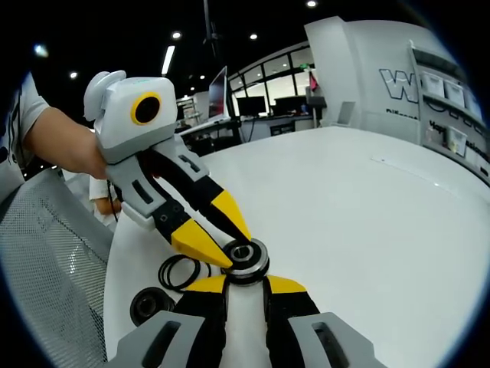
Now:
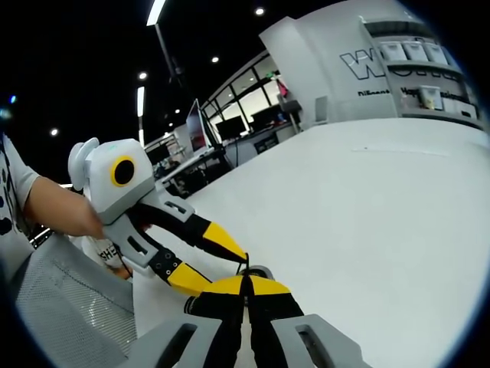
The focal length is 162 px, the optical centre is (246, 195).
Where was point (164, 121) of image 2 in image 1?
[187, 81]
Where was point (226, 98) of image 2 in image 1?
[254, 76]
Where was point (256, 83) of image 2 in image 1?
[288, 70]
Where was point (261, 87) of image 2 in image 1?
[292, 75]
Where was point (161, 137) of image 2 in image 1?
[180, 99]
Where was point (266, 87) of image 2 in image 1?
[296, 77]
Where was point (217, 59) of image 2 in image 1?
[255, 37]
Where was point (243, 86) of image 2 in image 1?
[274, 69]
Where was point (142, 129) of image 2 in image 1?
hidden
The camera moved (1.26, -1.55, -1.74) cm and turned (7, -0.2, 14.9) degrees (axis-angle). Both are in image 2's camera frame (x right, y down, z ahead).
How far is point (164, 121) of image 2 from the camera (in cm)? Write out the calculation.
Match in image 1: (187, 81)
Lens distortion: too large to triangulate
Estimated depth ≈ 369.8 cm
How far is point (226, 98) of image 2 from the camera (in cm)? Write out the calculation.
Match in image 1: (254, 76)
Lens distortion: too large to triangulate
Estimated depth ≈ 378.1 cm
